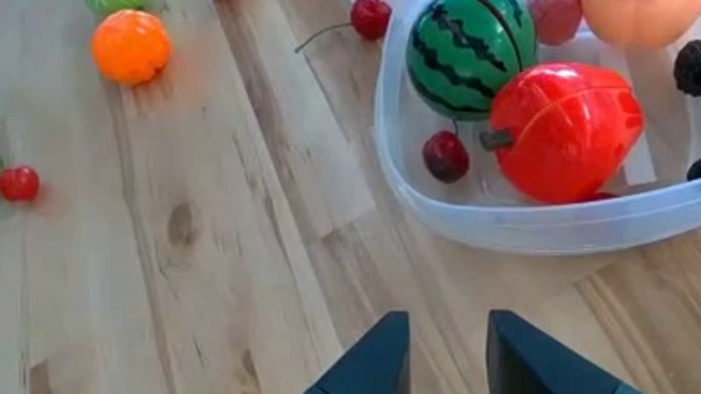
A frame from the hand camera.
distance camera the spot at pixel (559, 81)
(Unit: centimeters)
24.6 centimeters

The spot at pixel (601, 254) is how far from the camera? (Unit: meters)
0.247 meters

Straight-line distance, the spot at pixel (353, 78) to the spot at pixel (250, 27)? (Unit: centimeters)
11.5 centimeters

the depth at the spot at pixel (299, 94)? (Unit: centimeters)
37.8 centimeters

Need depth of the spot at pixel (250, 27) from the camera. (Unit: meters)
0.438 meters

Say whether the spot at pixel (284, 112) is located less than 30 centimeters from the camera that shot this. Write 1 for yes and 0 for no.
0

